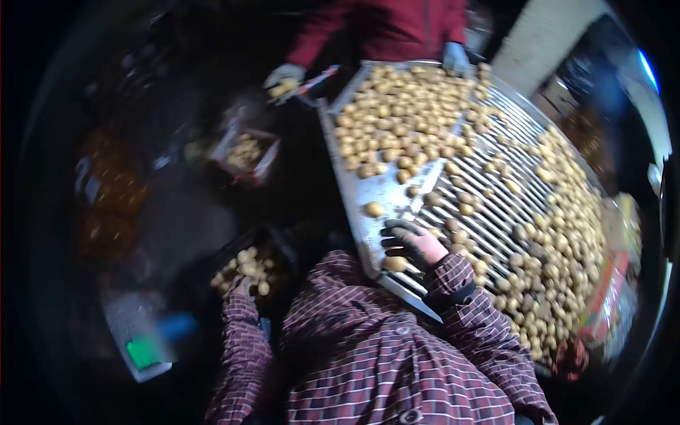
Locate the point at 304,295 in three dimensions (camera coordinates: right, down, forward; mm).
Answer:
(-104, 211, 489)

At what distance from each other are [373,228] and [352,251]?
0.08 metres

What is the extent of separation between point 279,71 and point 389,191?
545 millimetres

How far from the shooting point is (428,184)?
2.018ft

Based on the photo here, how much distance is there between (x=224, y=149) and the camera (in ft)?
2.85

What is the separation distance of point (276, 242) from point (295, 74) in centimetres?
58.1

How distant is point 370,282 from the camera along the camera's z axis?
0.51 metres

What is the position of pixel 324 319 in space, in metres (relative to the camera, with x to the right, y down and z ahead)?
(-0.047, 0.230, 0.410)

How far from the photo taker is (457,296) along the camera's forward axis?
1.078 feet

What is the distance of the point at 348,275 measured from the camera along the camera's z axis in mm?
521

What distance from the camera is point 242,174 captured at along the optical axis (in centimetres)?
87.0

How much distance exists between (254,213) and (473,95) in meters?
1.24

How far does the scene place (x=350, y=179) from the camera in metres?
0.61

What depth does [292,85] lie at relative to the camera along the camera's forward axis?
2.122 ft

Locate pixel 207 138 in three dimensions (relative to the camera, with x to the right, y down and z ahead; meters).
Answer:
(-1.053, -0.528, 1.340)

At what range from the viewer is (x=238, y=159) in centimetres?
89.4

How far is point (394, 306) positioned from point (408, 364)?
0.25 meters

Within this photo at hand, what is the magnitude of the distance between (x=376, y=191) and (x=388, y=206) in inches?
2.15
